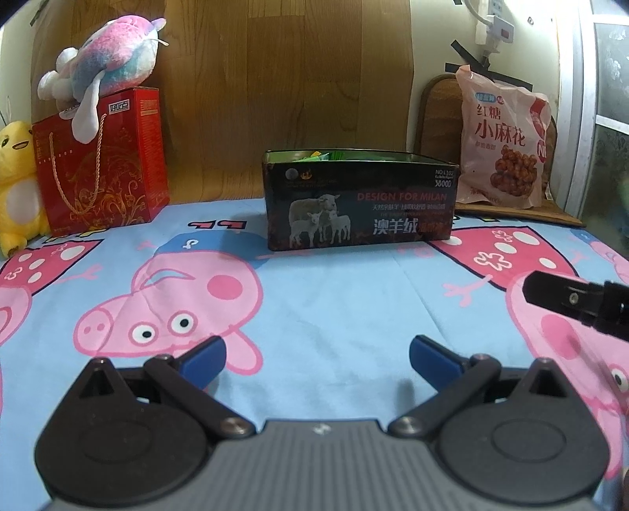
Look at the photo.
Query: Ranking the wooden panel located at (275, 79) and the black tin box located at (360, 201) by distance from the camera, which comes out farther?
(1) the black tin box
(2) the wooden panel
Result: 2
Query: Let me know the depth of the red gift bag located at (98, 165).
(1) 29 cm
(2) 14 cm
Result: 1
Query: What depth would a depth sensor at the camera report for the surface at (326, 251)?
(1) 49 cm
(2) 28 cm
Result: 2
